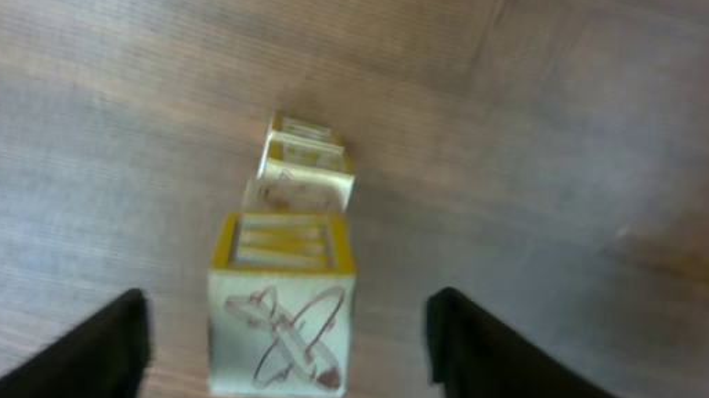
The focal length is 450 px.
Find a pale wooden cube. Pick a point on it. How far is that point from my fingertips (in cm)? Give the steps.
Where the fingertips would meet: at (290, 312), depth ≈ 9.5 cm
Pale wooden cube: at (277, 303), depth ≈ 9.1 cm
Forward = object depth - fingertip depth = 9.1 - 9.5 = -0.4 cm
Right of the fingertips ≈ -0.3 cm
Down from the fingertips ≈ -0.3 cm
Total distance = sqrt(forward^2 + right^2 + down^2) = sqrt((-0.4)^2 + (-0.3)^2 + (-0.3)^2) = 0.6 cm
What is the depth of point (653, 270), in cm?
22.8
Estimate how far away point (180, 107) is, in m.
0.20
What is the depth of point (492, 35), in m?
0.19
